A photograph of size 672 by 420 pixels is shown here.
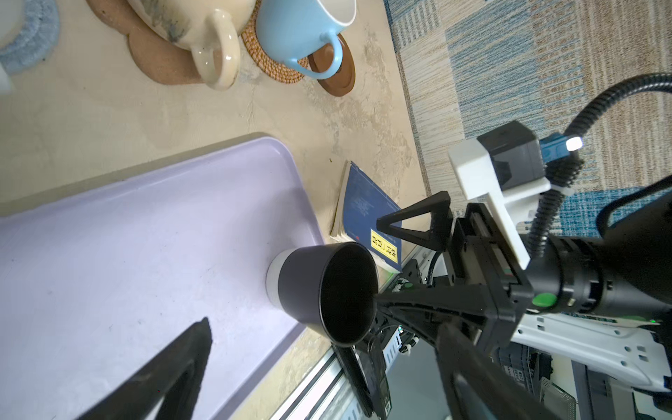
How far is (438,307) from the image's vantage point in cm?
16.2

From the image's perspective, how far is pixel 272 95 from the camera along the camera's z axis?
31.2cm

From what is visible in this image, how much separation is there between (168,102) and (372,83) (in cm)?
39.3

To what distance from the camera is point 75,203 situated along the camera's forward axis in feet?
0.56

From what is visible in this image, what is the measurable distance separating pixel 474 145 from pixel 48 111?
30.2cm

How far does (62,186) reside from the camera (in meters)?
0.17

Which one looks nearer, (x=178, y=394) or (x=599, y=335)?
(x=178, y=394)

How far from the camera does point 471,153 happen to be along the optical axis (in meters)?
0.15

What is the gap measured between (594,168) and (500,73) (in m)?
0.25

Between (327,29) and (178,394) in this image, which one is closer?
(178,394)

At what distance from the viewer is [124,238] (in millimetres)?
190

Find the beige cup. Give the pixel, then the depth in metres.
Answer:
[189,18], 0.177 metres

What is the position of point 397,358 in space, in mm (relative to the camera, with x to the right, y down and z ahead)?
(140, 274, 442)

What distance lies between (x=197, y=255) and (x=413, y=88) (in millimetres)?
642

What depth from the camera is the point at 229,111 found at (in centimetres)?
26.8

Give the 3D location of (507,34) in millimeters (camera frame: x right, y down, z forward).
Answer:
(381, -324, 483)

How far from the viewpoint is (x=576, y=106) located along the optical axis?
0.45 m
